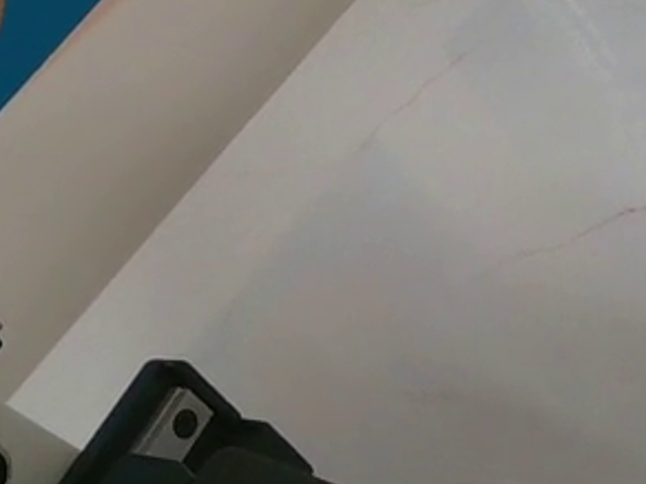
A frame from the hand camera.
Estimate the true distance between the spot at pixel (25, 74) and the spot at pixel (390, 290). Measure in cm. 39.5 cm
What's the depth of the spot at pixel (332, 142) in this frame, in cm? 56.5 cm
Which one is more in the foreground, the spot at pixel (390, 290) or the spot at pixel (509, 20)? The spot at pixel (390, 290)
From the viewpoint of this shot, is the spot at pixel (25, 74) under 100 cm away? Yes
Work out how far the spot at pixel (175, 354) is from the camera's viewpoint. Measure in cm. 52.3 cm
